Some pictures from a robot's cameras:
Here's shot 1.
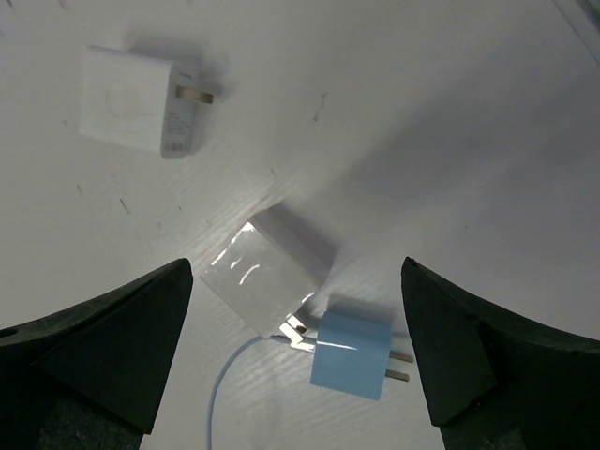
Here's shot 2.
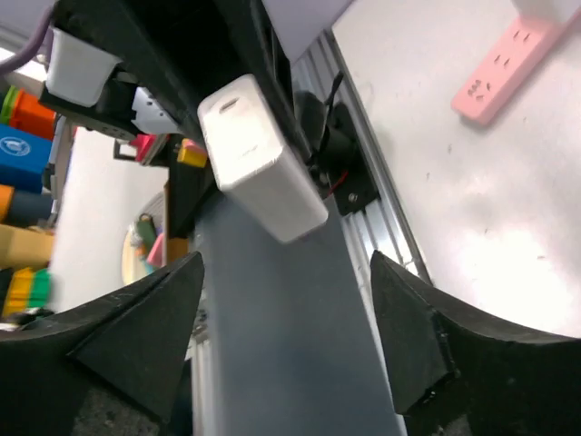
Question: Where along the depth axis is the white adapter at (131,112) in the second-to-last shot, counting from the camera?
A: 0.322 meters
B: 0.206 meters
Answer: B

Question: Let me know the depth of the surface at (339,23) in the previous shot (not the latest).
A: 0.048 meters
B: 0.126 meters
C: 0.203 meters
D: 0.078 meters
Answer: C

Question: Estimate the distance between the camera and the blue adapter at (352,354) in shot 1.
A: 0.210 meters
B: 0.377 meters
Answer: A

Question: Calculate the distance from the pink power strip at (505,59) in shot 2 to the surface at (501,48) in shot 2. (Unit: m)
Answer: 0.015 meters

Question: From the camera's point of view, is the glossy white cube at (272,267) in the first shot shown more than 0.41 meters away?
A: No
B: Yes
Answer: A

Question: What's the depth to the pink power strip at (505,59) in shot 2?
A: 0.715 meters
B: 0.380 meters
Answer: B

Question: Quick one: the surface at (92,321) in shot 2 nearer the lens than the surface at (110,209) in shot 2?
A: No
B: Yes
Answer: B

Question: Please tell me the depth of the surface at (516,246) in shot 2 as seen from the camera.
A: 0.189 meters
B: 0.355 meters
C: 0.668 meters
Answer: B

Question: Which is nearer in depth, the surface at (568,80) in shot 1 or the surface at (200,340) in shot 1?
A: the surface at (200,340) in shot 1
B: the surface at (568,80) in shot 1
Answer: B

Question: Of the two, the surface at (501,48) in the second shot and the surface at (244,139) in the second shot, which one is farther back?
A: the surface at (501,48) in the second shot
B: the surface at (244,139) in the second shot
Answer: A

